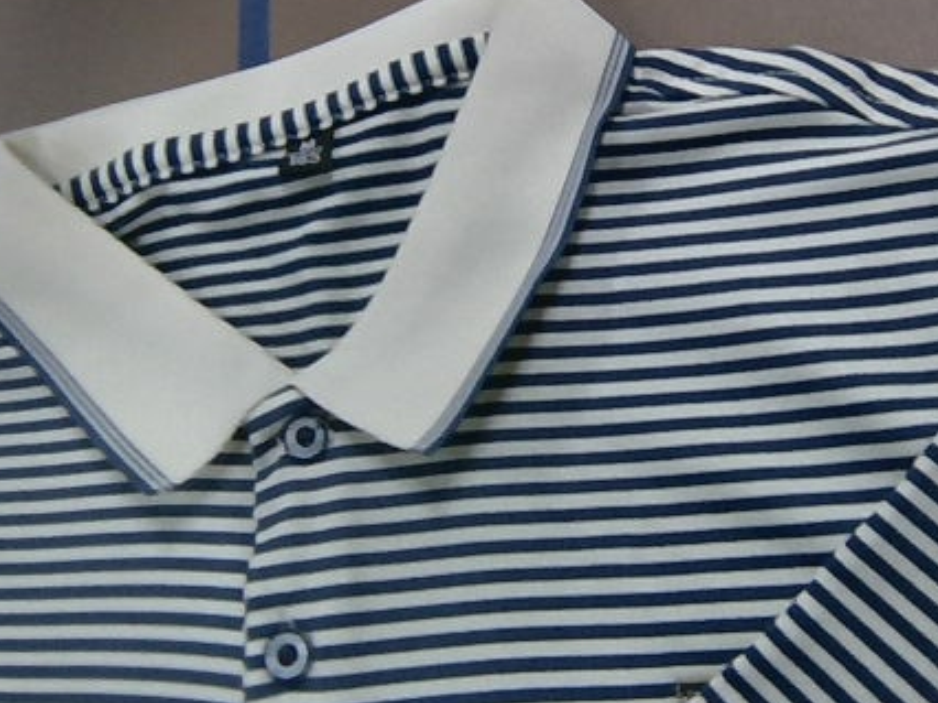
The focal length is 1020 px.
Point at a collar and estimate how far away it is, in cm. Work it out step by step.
Pixel: (155, 375)
Opposite edges: (34, 357), (588, 159)
Size in the image = sqrt((588 - 34)^2 + (357 - 159)^2) = 588 px
Physical size ≈ 15.9 cm
Depth = focal length * physical size / size in the image = 1020 * 15.9 / 588 = 27.6 cm
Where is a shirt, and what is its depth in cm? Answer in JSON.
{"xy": [419, 399], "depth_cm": 23.8}
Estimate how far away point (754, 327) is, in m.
0.233
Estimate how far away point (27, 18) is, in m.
0.327
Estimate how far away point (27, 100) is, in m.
0.317
